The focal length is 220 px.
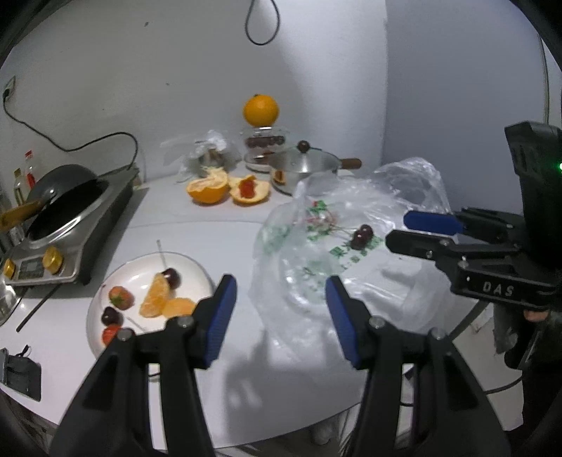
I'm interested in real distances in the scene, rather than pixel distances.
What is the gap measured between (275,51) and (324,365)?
0.782 meters

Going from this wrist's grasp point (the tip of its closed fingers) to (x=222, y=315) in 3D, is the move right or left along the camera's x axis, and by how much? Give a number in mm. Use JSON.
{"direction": "left", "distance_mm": 26}

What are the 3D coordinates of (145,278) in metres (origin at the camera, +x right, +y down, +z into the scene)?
(-0.196, 0.075, 0.265)

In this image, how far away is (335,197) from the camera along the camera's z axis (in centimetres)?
34.6

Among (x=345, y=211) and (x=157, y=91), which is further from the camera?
(x=157, y=91)

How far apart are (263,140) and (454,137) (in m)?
0.504

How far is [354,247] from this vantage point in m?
0.323

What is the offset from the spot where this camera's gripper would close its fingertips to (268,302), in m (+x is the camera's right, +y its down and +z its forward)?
(-0.013, 0.058, 0.123)

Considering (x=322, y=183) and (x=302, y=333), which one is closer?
(x=302, y=333)

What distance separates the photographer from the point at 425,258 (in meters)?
0.125

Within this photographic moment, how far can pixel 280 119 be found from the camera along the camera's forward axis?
2.175ft

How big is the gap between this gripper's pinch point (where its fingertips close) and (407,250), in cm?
9.7

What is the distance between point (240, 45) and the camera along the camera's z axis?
477mm

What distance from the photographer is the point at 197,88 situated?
20.42 inches

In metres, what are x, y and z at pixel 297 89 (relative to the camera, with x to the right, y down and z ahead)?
(0.060, -0.465, 0.618)

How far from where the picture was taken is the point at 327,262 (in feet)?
0.998

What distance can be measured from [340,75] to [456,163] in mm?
515

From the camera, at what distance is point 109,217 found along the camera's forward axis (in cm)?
35.6

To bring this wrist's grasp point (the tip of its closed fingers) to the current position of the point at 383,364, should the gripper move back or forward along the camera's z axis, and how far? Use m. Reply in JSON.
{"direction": "back", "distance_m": 0.077}

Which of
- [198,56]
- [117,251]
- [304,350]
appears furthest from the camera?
[198,56]

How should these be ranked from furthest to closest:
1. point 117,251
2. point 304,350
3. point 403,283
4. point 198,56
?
point 198,56 > point 117,251 > point 403,283 > point 304,350

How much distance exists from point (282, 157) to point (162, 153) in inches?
15.93

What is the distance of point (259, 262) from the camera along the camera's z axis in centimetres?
26.8

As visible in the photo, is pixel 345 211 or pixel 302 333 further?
pixel 345 211

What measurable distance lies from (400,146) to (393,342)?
644 millimetres

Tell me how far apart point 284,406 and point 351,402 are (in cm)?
6.5

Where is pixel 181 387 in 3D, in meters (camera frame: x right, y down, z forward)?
(-0.028, 0.046, 0.045)
